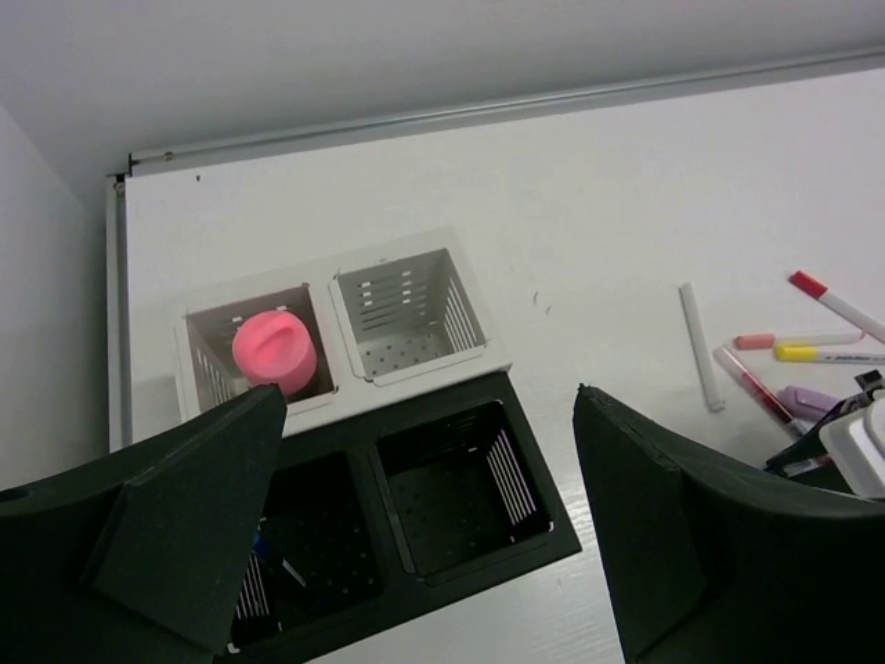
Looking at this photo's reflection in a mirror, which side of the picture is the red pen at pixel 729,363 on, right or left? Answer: Left
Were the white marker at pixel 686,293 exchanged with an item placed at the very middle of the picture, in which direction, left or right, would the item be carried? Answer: Right
